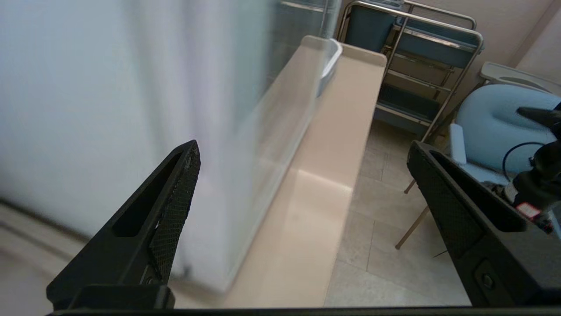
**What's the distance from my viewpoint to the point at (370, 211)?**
1.585 meters

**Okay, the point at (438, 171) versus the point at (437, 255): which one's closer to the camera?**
the point at (438, 171)

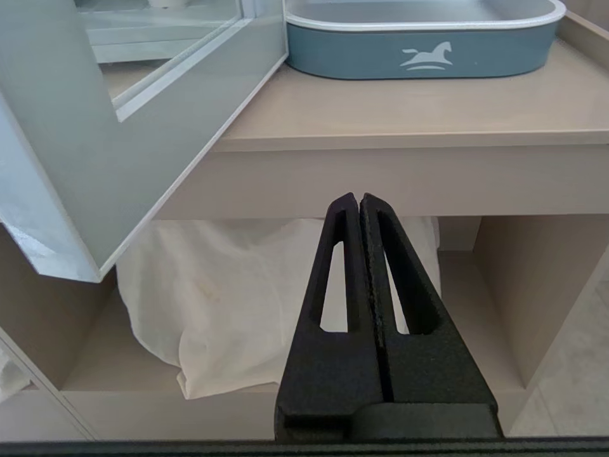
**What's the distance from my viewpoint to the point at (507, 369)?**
0.709 meters

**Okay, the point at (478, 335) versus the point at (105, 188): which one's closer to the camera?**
the point at (105, 188)

